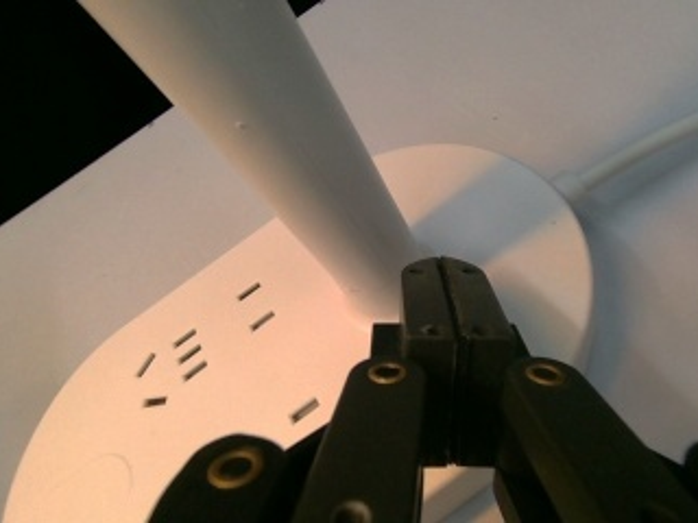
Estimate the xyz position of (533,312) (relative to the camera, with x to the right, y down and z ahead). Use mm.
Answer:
(44, 12, 109)

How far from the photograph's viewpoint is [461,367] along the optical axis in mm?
71

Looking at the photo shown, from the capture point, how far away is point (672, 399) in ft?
0.37

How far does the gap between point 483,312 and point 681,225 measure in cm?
10.0

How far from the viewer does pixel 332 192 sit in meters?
0.09

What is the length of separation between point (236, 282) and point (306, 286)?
1.04 inches

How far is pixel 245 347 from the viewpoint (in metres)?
0.14

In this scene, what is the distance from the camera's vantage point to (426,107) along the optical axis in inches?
8.22

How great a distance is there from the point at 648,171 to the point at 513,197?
0.06 meters

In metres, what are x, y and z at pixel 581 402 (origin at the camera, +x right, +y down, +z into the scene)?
(0.030, 0.018, 0.059)

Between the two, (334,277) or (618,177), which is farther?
(618,177)

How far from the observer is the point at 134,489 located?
0.427ft

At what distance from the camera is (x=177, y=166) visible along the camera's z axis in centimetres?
26.4

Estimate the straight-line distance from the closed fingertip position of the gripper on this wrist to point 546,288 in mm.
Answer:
29

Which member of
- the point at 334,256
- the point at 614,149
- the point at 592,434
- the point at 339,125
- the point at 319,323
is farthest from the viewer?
the point at 614,149

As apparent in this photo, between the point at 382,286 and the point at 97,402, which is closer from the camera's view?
the point at 382,286

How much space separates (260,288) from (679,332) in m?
0.12

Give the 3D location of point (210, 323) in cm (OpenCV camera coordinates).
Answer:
(-4.2, 1.9, 15.0)

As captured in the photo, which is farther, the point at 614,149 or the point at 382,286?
the point at 614,149

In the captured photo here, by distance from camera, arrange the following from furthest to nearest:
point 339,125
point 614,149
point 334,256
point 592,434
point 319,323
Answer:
point 614,149 > point 319,323 > point 334,256 > point 339,125 > point 592,434

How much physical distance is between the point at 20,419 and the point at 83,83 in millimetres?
225

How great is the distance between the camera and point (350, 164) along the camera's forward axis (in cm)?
8.6

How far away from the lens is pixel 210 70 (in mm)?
64

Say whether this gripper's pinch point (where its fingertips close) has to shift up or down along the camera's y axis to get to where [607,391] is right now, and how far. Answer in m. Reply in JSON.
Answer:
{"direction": "down", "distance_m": 0.028}

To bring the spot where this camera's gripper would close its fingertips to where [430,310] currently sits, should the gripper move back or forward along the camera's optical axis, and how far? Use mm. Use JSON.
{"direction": "back", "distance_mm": 33}

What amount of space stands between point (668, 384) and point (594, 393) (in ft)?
0.25

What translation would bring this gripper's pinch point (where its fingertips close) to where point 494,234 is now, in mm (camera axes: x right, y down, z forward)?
(21, -14, 14)
